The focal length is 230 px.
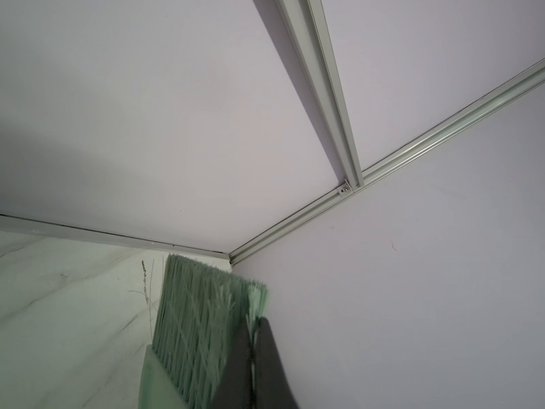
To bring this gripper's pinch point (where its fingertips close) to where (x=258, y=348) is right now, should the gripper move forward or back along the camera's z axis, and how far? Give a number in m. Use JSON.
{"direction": "back", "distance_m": 0.018}

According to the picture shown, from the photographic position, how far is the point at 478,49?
380 mm

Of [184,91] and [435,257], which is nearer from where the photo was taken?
[184,91]

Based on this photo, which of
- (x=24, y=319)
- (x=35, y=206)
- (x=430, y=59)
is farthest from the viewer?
(x=430, y=59)

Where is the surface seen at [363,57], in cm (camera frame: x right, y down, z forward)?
(11.1, -16.9, 29.1)

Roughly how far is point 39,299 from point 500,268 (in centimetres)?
73.0

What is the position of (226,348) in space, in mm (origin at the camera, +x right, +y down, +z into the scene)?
(-20, 57, 97)

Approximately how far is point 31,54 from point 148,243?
0.325 metres

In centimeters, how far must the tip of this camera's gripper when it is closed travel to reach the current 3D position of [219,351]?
2.0

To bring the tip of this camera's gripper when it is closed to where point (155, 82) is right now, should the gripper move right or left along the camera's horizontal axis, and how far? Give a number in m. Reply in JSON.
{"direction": "left", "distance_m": 0.107}

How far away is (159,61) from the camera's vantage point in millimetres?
202

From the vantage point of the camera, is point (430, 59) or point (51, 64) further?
point (430, 59)

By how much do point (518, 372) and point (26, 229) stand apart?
0.783 meters

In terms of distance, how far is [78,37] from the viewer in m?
0.165

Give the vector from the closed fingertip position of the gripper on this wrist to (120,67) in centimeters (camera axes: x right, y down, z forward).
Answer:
(-12.7, -16.3, 9.8)

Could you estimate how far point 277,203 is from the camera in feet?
1.801

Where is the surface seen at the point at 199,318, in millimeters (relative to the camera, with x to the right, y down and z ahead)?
(-38, 56, 118)

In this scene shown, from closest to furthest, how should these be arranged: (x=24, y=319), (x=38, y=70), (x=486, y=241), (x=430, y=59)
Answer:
(x=38, y=70) < (x=24, y=319) < (x=430, y=59) < (x=486, y=241)

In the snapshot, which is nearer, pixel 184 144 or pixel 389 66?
pixel 184 144

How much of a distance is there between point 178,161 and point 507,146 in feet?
2.115

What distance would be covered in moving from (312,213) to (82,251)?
0.493 meters

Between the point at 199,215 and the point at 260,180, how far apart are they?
0.138m

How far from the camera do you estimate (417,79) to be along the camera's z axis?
0.377 m

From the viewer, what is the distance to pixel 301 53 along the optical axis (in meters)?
0.229

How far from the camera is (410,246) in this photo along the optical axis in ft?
1.762

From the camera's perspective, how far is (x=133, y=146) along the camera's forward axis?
0.853 ft

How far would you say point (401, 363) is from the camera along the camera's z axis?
495mm
